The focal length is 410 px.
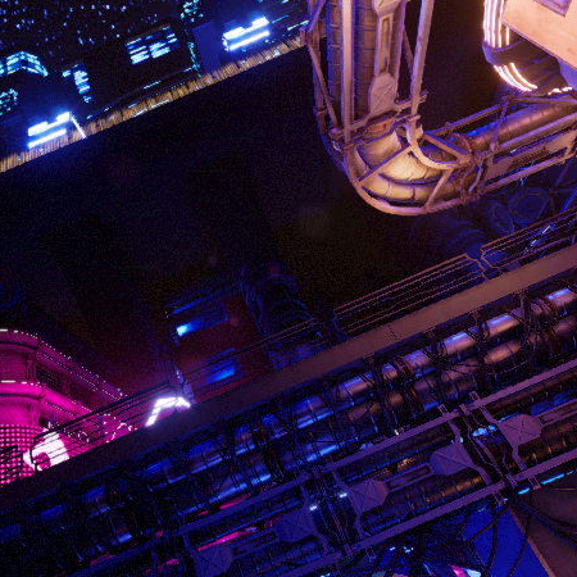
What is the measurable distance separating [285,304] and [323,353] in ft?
131

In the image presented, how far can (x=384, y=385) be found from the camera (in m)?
12.8

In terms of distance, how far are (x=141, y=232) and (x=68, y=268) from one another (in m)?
13.4

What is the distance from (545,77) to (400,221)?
50597mm

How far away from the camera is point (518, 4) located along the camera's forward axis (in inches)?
326

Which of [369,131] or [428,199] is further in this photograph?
[428,199]

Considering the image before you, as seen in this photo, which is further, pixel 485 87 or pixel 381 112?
pixel 485 87

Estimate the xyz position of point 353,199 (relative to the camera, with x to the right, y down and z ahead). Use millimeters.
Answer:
(11271, -15887, 75306)

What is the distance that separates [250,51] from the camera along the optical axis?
2847 inches

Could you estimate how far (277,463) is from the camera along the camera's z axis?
13.2m

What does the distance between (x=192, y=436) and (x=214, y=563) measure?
366 cm

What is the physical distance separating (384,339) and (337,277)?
209 ft

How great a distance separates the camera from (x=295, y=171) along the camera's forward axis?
7309 centimetres

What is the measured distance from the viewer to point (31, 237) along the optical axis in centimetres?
6118

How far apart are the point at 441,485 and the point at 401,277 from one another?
190 ft

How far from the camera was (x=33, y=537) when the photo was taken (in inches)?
471

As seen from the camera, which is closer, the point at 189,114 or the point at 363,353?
the point at 363,353

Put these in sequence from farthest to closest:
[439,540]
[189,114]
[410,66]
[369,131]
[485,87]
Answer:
[485,87]
[189,114]
[439,540]
[369,131]
[410,66]

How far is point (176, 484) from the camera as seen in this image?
1318 centimetres

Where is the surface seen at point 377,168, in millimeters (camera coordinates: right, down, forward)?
(2937, -4025, 14278)

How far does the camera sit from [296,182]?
75.3 meters

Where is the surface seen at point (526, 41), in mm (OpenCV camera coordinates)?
(5663, -5930, 10633)

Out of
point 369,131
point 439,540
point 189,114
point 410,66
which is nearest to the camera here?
point 410,66
